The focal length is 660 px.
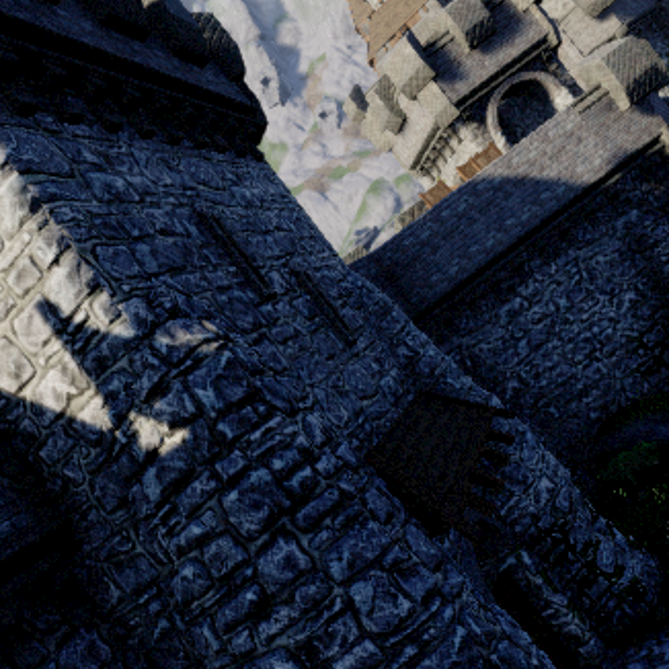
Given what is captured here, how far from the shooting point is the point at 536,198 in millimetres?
23741

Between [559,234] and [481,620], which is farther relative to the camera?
[559,234]

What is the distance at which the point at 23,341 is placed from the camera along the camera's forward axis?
8.20 meters

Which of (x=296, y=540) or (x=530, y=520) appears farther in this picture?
(x=530, y=520)

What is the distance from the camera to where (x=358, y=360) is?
13.1m

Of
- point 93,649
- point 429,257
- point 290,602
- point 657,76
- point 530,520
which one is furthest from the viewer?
point 657,76

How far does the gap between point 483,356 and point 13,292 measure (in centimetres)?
1755

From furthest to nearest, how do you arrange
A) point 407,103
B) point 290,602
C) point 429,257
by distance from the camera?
point 407,103 > point 429,257 > point 290,602

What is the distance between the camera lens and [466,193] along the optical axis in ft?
77.0

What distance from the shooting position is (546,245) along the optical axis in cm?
2372

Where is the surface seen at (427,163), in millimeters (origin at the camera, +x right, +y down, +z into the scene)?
(4011, -7591, 32270)

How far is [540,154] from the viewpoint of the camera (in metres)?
24.0

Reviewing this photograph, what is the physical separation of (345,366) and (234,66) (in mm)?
8971

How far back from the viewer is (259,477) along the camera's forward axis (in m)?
7.42

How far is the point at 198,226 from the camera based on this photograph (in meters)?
11.0

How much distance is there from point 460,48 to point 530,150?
7.45m

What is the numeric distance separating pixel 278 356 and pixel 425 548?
3831 mm

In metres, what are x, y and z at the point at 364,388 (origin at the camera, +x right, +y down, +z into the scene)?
(0.50, 1.07, 12.39)

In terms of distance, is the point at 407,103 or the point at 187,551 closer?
the point at 187,551

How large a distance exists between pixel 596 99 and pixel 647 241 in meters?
4.99

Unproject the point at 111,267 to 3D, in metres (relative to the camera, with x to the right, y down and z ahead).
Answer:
(-2.81, -0.82, 8.09)

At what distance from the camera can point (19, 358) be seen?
826 centimetres

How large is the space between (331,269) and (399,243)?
783 centimetres
